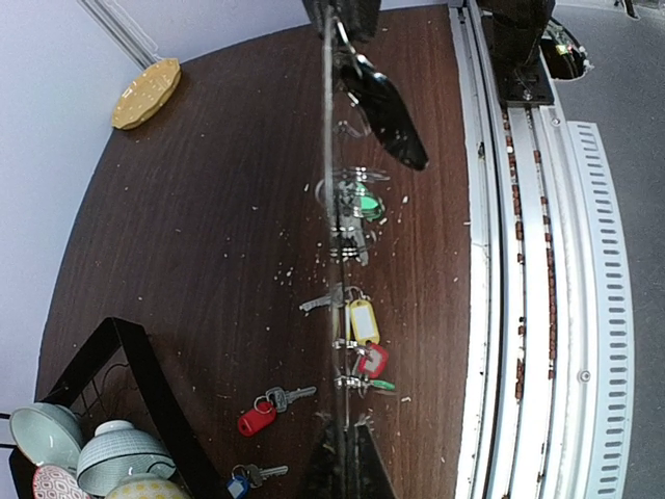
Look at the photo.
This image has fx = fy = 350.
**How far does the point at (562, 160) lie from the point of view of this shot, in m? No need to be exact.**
0.31 m

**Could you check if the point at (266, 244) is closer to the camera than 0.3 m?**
no

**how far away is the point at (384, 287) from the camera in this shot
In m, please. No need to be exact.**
0.33 m

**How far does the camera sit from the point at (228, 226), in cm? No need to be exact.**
41 cm

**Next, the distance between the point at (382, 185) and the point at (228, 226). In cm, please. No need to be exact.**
19 cm

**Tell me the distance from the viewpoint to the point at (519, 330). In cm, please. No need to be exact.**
28 cm

